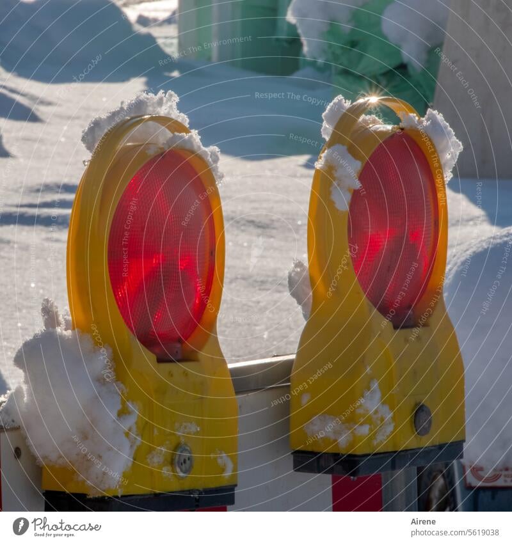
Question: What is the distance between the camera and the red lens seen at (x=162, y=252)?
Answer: 4.2 feet

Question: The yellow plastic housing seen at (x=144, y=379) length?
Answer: 1.0 feet

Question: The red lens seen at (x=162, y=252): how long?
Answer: 0.6 feet

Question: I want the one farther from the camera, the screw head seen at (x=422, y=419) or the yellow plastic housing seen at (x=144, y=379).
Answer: the screw head

